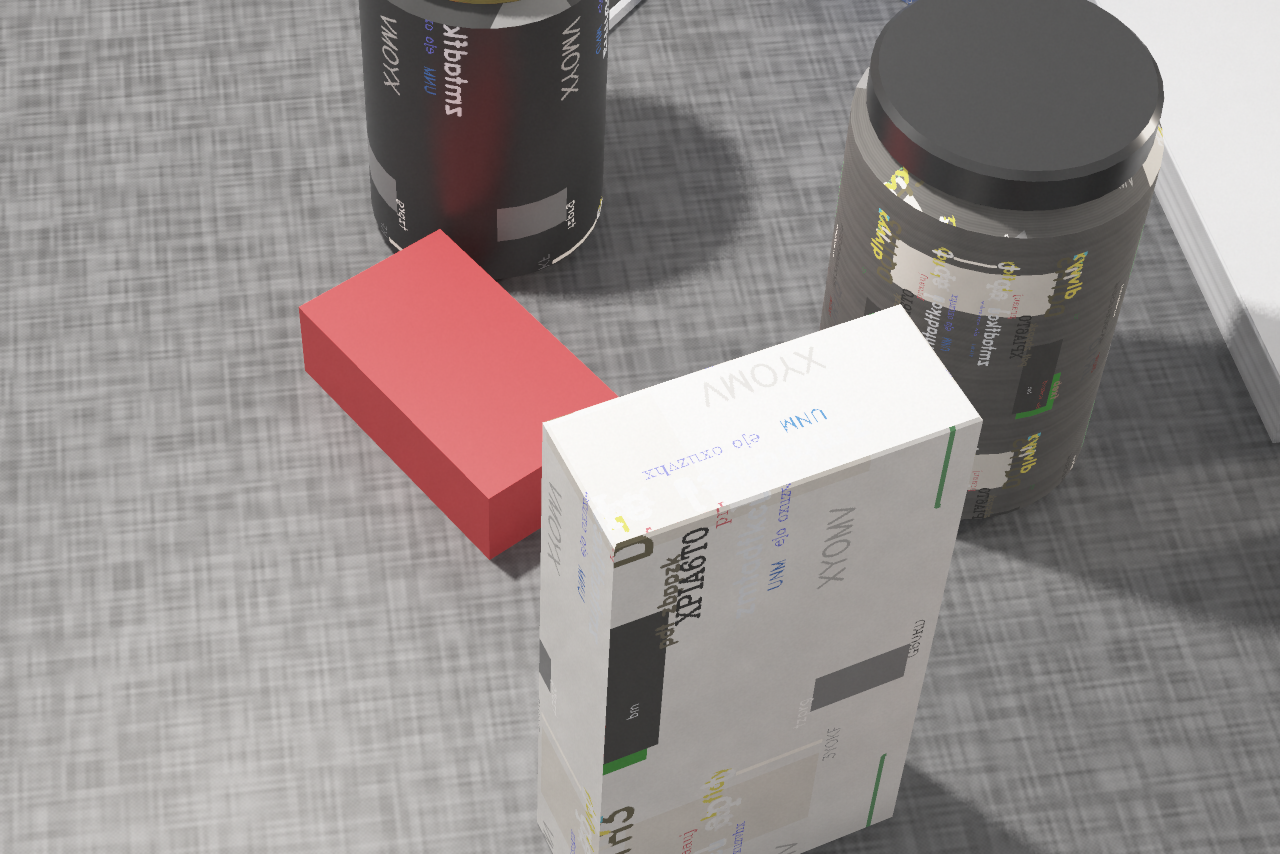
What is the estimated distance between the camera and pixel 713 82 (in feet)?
2.93

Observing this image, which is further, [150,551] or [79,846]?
[150,551]

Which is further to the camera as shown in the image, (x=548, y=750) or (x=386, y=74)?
(x=386, y=74)

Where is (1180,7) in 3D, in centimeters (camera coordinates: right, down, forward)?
(19.6, -15.2, 89.6)

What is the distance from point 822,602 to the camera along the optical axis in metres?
0.59

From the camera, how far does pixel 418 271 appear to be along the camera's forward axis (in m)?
0.79

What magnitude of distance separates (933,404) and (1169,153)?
31.7cm

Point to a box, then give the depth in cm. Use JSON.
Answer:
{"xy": [746, 594], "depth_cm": 57.5}

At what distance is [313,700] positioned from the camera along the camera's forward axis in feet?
2.36

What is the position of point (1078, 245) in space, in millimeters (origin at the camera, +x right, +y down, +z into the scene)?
(120, -50, 673)

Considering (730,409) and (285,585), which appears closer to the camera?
(730,409)

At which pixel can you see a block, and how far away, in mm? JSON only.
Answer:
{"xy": [449, 382], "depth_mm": 758}

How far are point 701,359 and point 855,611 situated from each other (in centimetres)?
21.8

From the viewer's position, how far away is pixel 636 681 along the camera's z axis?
58.2cm

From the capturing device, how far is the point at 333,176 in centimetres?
85.5

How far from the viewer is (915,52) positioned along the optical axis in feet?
2.24

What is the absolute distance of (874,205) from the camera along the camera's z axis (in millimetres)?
687

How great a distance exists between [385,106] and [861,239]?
0.17 m

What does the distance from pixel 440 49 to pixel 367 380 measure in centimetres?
10.3
